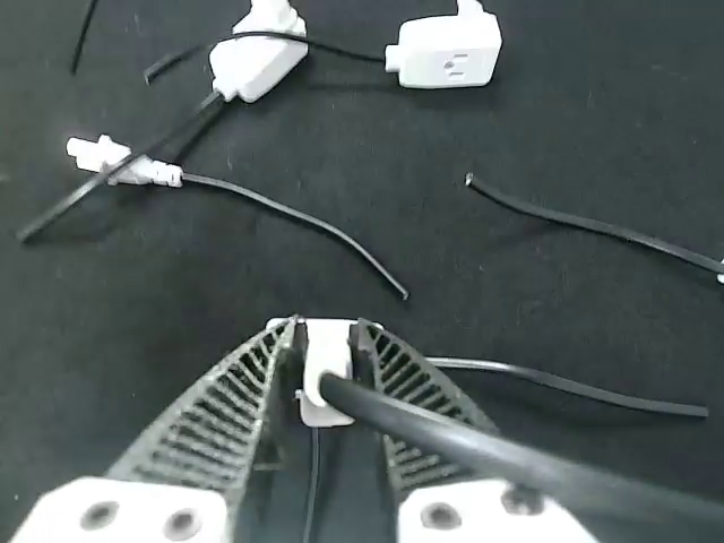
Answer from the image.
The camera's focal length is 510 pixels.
Q1. Estimate the camera's range to the white outlet socket at pixel (x=329, y=348). In inches, please. Number only.
A1. 5.0

Q2. what is distance of the point at (x=171, y=97) to the camera
In inches, please. Number only.
A2. 10.9

Q3. Please verify whether the lens is less than 16 inches from the point at (x=589, y=361). Write 1 for yes and 0 for no.
A3. 1

